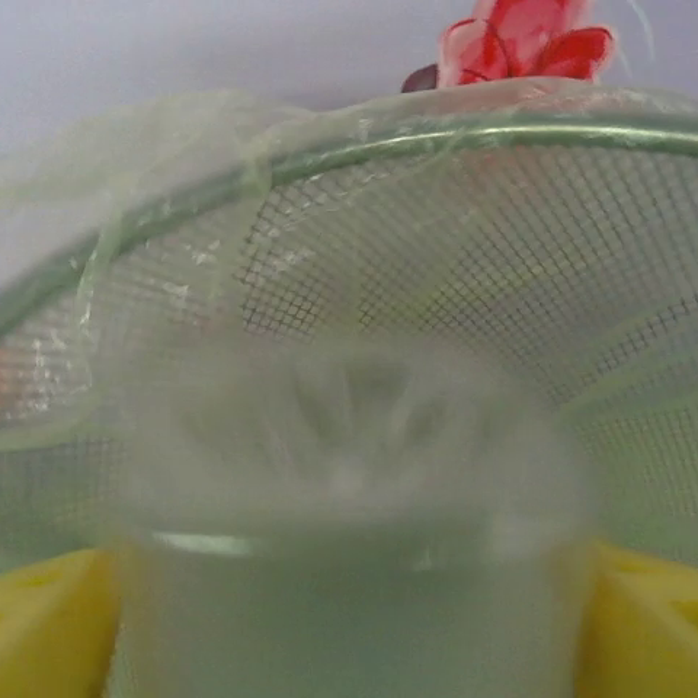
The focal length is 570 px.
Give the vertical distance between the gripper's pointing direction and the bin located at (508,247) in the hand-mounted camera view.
up by 34 millimetres
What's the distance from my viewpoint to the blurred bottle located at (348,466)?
about 129 millimetres
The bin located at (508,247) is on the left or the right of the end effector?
right
